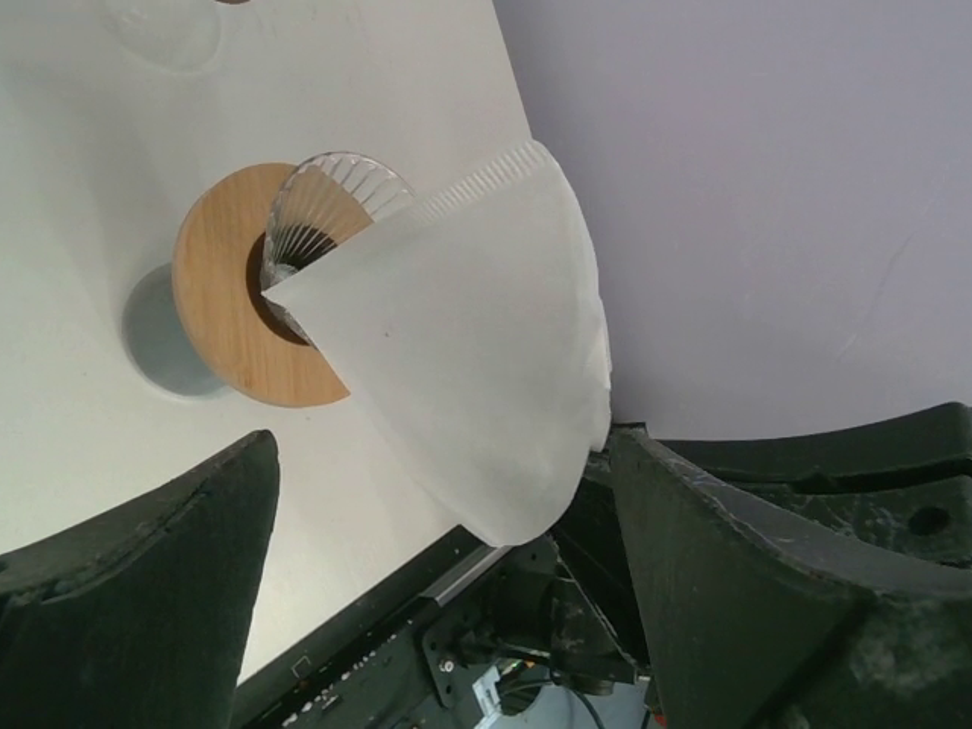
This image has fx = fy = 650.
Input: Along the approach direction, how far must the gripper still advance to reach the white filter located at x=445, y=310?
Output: 3.5 cm
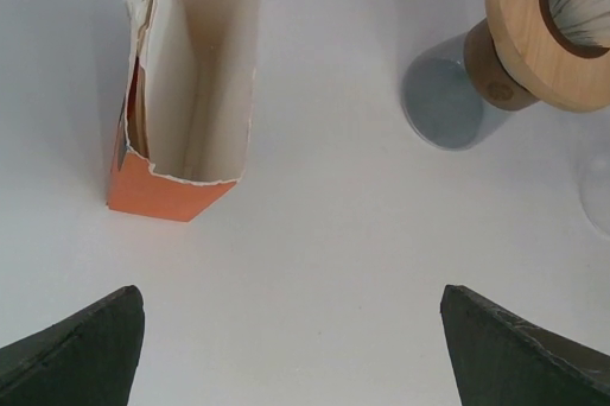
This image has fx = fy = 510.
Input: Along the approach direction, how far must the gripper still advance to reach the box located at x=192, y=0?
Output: 24.5 cm
